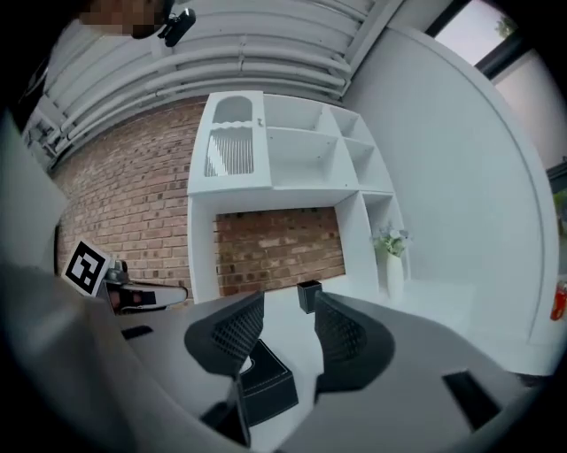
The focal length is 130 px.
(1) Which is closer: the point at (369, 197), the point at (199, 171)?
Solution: point at (199, 171)
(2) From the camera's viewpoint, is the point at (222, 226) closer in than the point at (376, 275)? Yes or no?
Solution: no
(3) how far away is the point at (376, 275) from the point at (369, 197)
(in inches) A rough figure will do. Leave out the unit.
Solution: 15
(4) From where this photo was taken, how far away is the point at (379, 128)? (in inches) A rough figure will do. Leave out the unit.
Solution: 33
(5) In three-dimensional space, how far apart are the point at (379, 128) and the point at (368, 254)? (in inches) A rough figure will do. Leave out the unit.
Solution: 42
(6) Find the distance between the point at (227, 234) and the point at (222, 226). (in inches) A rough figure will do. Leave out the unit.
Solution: 2
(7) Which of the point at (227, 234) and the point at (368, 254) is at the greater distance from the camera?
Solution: point at (227, 234)
